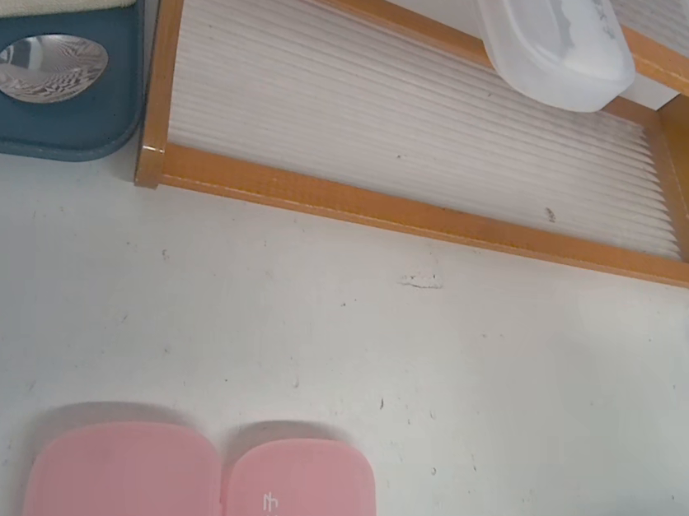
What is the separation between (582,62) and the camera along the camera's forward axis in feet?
0.711

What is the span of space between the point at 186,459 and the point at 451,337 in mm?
177

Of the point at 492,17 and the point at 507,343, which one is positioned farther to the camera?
the point at 507,343

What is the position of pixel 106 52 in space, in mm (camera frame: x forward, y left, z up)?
(301, 128, 105)

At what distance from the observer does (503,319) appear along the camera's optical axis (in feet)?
1.272

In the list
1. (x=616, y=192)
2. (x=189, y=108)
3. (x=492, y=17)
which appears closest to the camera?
(x=492, y=17)

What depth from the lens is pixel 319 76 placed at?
1.240 ft

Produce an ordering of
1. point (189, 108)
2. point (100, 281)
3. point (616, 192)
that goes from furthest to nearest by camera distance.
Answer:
point (616, 192) > point (189, 108) > point (100, 281)

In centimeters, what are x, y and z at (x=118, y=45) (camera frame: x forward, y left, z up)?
(32.1, 13.0, 11.6)

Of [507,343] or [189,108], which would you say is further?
[507,343]

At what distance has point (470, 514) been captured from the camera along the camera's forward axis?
323 millimetres

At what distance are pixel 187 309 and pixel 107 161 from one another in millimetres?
88

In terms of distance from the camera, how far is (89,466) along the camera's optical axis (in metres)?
0.251

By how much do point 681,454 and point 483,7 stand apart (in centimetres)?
36.5

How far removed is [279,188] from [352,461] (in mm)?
144

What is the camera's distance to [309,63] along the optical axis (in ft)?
1.240

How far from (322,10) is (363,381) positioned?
253mm

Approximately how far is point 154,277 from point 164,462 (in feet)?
0.280

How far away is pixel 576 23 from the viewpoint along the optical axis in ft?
0.736

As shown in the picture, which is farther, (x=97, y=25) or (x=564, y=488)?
(x=564, y=488)

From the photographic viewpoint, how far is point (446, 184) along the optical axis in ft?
1.300

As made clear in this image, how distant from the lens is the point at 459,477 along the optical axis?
329 millimetres

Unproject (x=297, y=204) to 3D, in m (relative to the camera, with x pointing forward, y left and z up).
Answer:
(0.323, 0.026, 0.029)
